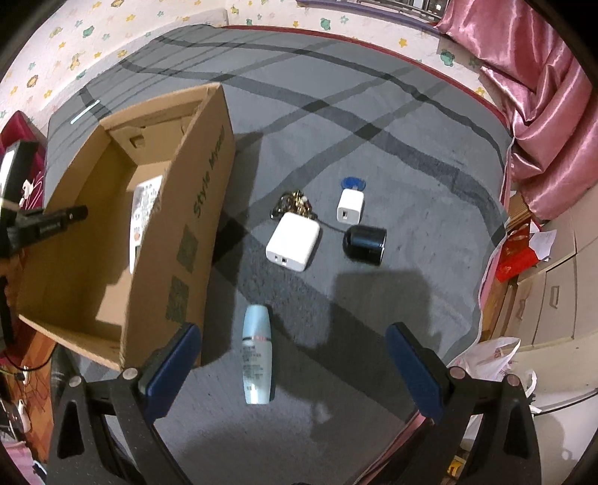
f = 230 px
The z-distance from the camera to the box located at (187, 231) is 17.7 centimetres.
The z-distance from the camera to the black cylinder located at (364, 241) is 21.4 centimetres.
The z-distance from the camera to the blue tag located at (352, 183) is 28.2 centimetres.
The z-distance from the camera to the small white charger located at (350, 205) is 24.7 centimetres.
